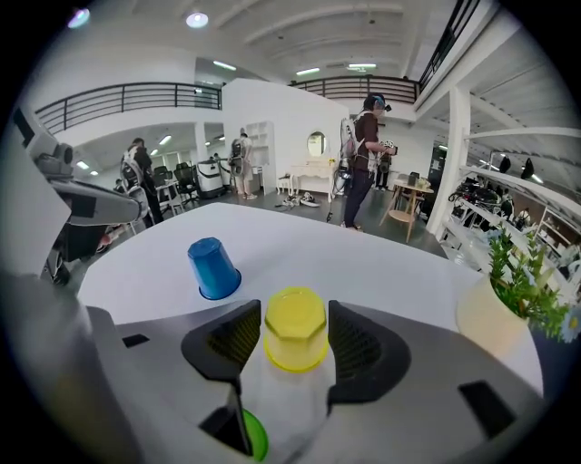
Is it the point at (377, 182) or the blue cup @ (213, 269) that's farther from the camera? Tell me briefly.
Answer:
The farther one is the point at (377, 182).
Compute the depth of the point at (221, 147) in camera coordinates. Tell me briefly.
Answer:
The depth is 566 centimeters.
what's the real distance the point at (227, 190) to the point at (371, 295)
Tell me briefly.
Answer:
Roughly 481 centimeters.
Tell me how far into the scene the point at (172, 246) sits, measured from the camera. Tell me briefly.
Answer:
Depth: 30 centimeters.
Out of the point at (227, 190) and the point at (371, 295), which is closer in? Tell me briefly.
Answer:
Going with the point at (371, 295).
